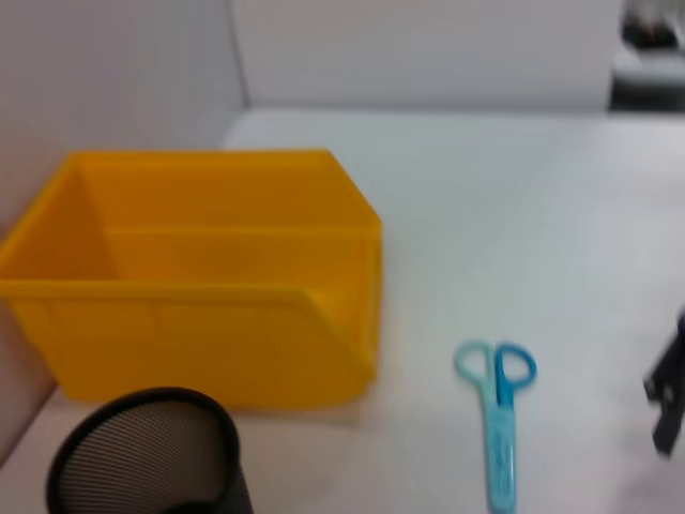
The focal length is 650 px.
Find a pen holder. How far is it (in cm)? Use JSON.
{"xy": [145, 455], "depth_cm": 32.8}
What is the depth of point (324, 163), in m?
0.441
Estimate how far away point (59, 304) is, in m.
0.372
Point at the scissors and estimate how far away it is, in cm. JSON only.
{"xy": [498, 419], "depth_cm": 40.6}
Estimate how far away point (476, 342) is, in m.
0.461
